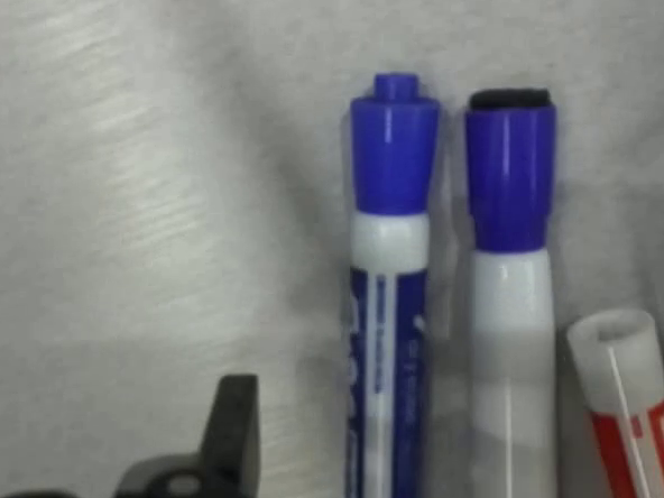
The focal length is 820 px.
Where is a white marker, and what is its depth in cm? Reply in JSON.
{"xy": [510, 117], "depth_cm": 16.2}
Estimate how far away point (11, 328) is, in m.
0.20
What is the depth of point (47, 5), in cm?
17.6
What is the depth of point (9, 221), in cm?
19.3
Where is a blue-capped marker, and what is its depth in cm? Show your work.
Location: (390, 117)
Endpoints: (349, 323), (424, 324)
Size in the image = √((424 - 349)² + (324 - 323)²) = 75 px
Physical size ≈ 1.6 cm
Depth = focal length × physical size / size in the image = 820 × 1.6 / 75 = 17.5 cm
